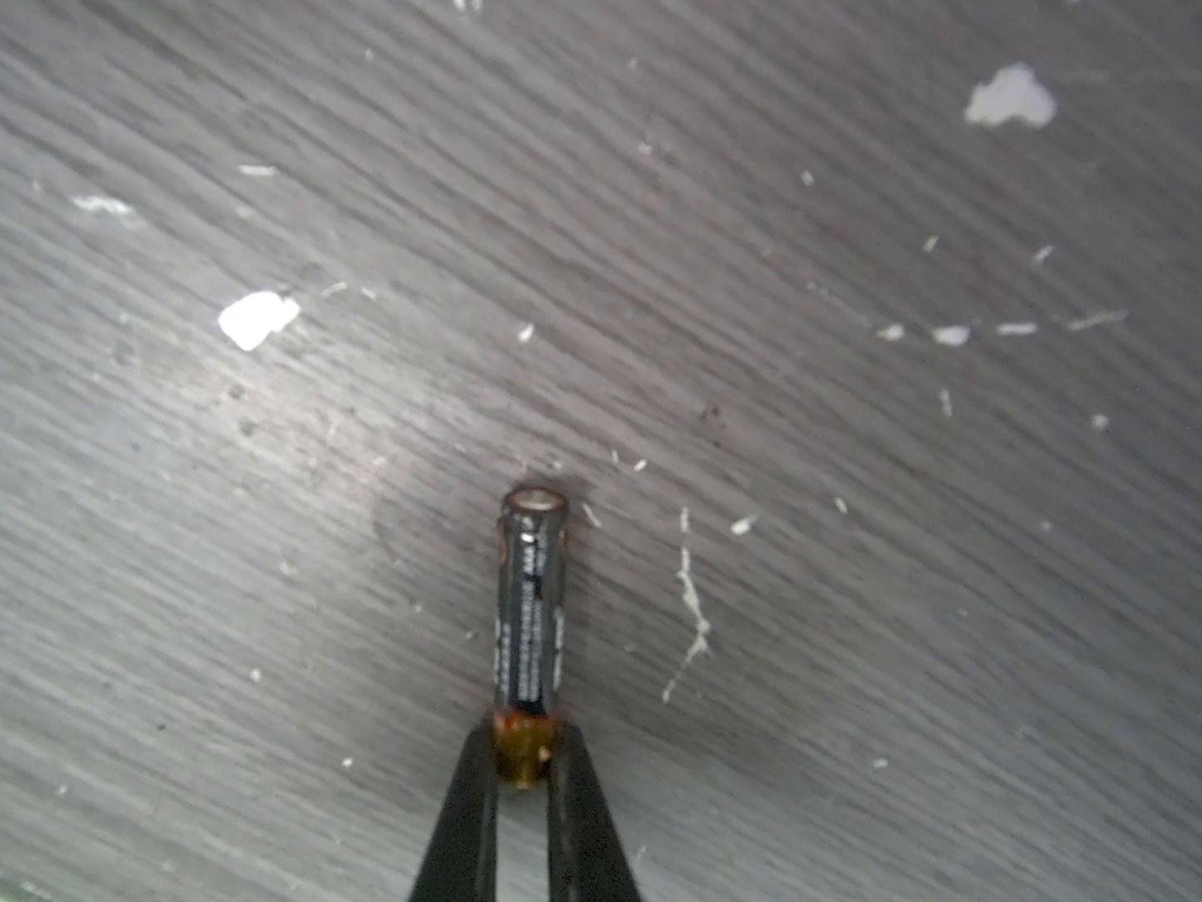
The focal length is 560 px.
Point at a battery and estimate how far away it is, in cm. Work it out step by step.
Location: (533, 537)
Edge pixels: (496, 635), (563, 637)
Apparent size = √((563 − 496)² + (637 − 635)²) = 67 px
Physical size ≈ 1.0 cm
Depth = focal length × physical size ÷ apparent size = 560 × 1.0 ÷ 67 = 8.4 cm
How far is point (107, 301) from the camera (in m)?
0.08
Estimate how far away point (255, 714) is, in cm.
9.7
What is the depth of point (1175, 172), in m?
0.07
